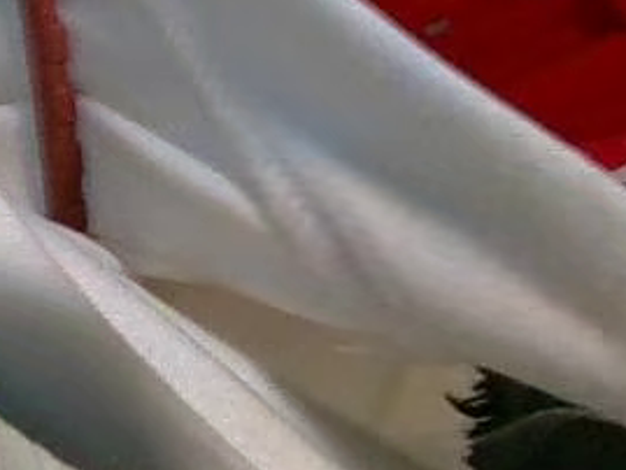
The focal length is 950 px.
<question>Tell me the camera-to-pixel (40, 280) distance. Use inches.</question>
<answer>About 2.6 in.</answer>
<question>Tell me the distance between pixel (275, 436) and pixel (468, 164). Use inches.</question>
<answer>About 1.1 in.</answer>
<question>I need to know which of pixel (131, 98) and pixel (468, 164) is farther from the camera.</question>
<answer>Pixel (131, 98).</answer>
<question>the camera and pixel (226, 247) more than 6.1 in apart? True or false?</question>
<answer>False.</answer>
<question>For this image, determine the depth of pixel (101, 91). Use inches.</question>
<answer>About 3.8 in.</answer>
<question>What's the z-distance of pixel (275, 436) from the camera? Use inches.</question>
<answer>About 3.2 in.</answer>
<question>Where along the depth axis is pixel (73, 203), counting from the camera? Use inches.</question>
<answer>About 3.9 in.</answer>
